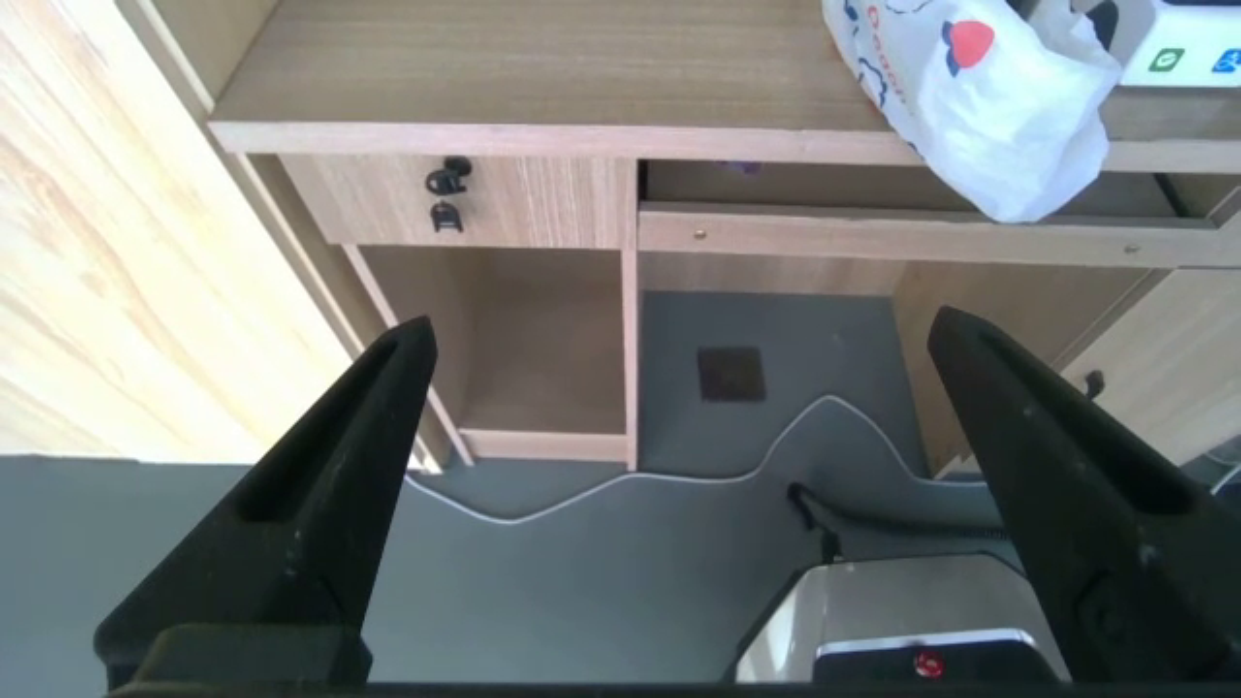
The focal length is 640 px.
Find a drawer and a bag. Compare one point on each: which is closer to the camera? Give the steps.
Drawer: at (536, 202), depth ≈ 55.2 cm
Bag: at (989, 84), depth ≈ 36.7 cm
Depths: 36.7 < 55.2
Answer: bag
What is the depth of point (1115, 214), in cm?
55.8
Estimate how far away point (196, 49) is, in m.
0.465
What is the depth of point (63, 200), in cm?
55.6
